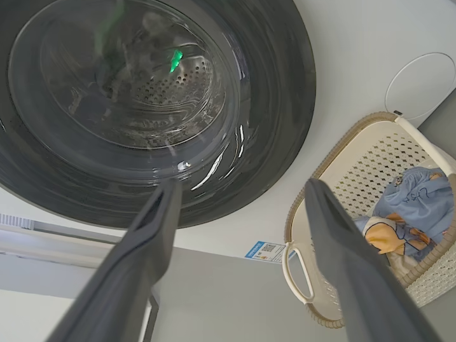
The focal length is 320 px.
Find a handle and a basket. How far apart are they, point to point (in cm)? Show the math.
Handle: pixel (302, 297), depth ≈ 45.0 cm
Basket: pixel (384, 146), depth ≈ 47.4 cm
Offset in the image plane ≈ 25.0 cm
Depth offset = 47.4 - 45.0 = 2.4 cm
Straight-line distance = sqrt(offset in the image plane^2 + depth offset^2) = sqrt(25.0^2 + 2.4^2) = 25.1 cm
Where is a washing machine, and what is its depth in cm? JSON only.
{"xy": [84, 54], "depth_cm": 40.3}
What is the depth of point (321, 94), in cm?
43.6
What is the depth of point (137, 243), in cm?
8.0
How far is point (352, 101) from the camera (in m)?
0.449
